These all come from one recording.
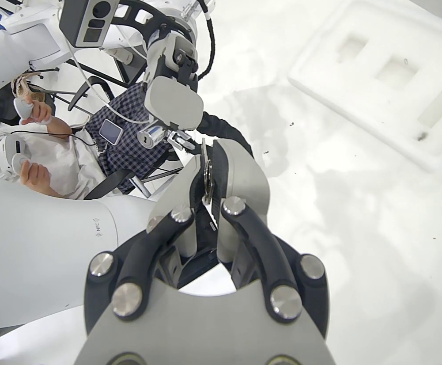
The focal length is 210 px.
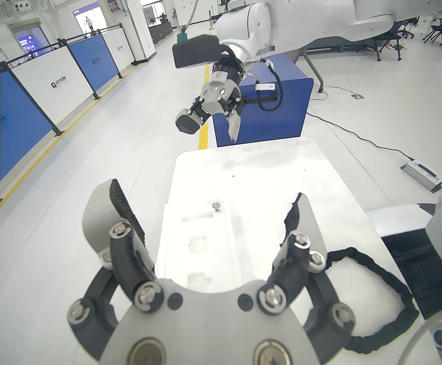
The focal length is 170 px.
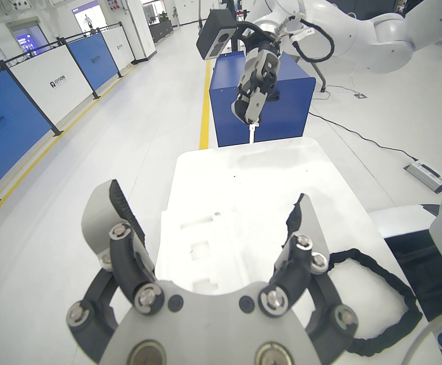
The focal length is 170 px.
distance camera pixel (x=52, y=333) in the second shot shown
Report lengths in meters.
0.868 m

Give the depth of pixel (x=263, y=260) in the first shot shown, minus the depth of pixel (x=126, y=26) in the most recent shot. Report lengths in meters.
-4.279 m

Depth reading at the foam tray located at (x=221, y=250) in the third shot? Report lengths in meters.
0.415 m

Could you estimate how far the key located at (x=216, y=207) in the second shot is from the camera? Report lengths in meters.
0.501 m

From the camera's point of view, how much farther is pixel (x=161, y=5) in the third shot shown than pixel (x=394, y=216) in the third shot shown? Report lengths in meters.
4.572 m

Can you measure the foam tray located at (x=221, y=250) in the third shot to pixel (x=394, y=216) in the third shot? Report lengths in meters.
0.821 m

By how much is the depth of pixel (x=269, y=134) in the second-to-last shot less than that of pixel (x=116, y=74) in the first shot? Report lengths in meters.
1.173 m

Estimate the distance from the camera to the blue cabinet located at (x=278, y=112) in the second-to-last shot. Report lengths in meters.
0.697 m

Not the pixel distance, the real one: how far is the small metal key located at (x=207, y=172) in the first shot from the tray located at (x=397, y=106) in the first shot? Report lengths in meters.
0.389 m

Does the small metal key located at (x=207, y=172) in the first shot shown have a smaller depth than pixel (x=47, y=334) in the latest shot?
yes

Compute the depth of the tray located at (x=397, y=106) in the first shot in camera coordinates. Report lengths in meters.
0.331 m

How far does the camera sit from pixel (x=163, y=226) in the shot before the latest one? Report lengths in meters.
0.485 m

